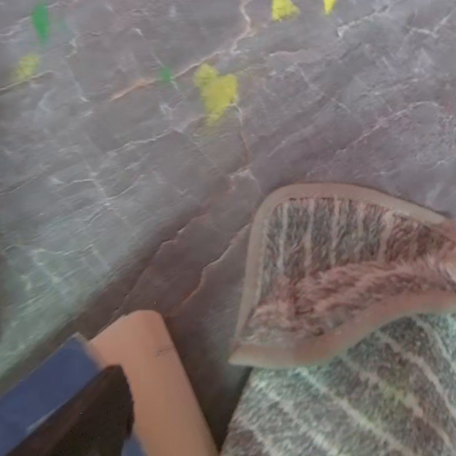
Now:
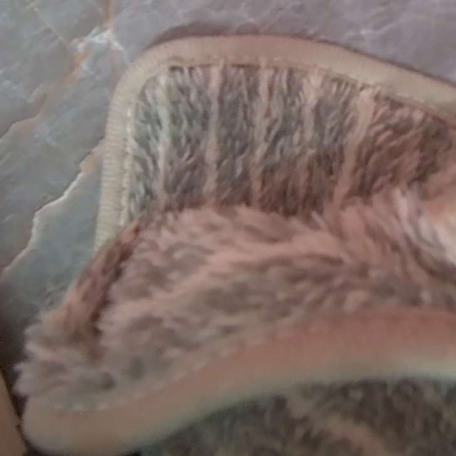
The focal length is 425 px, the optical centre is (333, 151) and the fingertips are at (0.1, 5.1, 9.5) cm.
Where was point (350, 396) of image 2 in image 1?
[415, 344]
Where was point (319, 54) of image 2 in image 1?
[364, 193]
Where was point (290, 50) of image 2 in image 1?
[349, 190]
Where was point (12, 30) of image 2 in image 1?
[194, 168]
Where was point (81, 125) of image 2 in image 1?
[231, 219]
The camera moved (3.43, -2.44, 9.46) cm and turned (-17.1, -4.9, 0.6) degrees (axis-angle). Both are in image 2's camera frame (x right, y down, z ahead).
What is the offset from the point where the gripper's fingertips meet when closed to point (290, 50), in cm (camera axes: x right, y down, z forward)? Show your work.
Same point in image 1: (349, 190)
Lens distortion: small
Without the rotation = (349, 190) rotated by (17.1, 4.9, -0.6) degrees = (386, 61)
Parallax in x = 386 − 290 = 96 px
Pixels from centre = 386 − 333 = 53 px
Depth = (focal length × move right − pixels from centre × move ahead) ÷ parallax = (425 × 3.43 − 53 × 9.46) ÷ 96 = (1457.75 − 501.38) ÷ 96 = 956.37 ÷ 96 = 10.0 cm
Right of the camera ≈ -1.0 cm
Down from the camera ≈ -2.2 cm
From the fingertips = (right, down, depth) − fingertips = (-1.0, -2.2, 10.0) − (0.1, 5.1, 9.5) = (-1.1, -7.3, 0.5) cm
Between the fingers? no
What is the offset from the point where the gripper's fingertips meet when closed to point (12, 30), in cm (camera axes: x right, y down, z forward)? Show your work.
Same point in image 1: (194, 168)
Lens distortion: small
Without the rotation = (194, 168) rotated by (17.1, 4.9, -0.6) degrees = (229, 41)
Parallax in x = 229 − 12 = 217 px
Pixels from centre = 229 − 333 = -104 px
Depth = (focal length × move right − pixels from centre × move ahead) ÷ parallax = (425 × 3.43 − (-104) × 9.46) ÷ 217 = (1457.75 − (-983.84)) ÷ 217 = 2441.59 ÷ 217 = 11.3 cm
Right of the camera ≈ -8.6 cm
Down from the camera ≈ -3.0 cm
From the fingertips = (right, down, depth) − fingertips = (-8.6, -3.0, 11.3) − (0.1, 5.1, 9.5) = (-8.7, -8.1, 1.8) cm
Between the fingers? no
